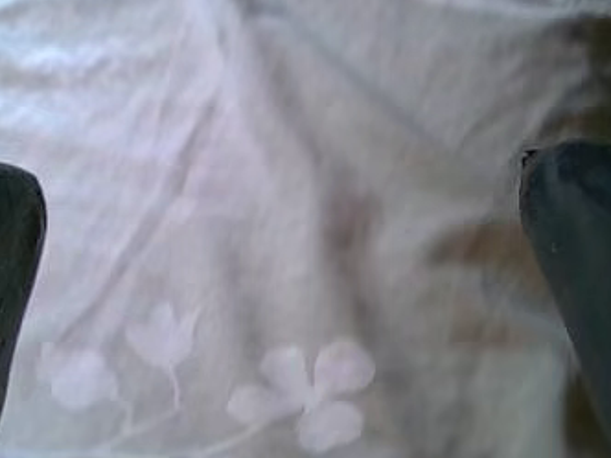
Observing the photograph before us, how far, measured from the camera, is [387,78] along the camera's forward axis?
312mm

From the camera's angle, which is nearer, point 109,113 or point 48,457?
point 48,457

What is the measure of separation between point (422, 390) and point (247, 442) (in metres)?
0.054

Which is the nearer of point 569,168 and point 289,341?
point 569,168

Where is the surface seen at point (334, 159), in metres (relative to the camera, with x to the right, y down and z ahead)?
(0.011, -0.027, 0.280)

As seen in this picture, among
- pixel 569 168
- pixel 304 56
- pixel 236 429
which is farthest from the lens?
pixel 304 56

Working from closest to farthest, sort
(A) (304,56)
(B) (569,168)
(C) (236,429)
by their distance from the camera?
1. (B) (569,168)
2. (C) (236,429)
3. (A) (304,56)

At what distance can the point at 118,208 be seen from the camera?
0.948 ft

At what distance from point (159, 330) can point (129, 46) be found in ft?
0.535

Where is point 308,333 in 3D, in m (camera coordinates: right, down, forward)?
(0.001, 0.033, 0.238)

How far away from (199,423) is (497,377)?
0.091 m

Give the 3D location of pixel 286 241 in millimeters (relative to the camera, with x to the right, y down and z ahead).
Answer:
(-7, 4, 262)

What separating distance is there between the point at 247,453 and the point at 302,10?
0.706 ft

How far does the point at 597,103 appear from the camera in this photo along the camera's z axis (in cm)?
31.2

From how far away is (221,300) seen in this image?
0.254m

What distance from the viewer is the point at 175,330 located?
250mm

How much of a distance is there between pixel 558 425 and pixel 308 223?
0.103 metres

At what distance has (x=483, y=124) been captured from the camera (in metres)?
0.292

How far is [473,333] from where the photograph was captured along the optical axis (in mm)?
233

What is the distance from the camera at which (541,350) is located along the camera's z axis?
23.0cm

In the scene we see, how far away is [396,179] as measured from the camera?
0.890 ft

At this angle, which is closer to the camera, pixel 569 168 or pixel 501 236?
pixel 569 168
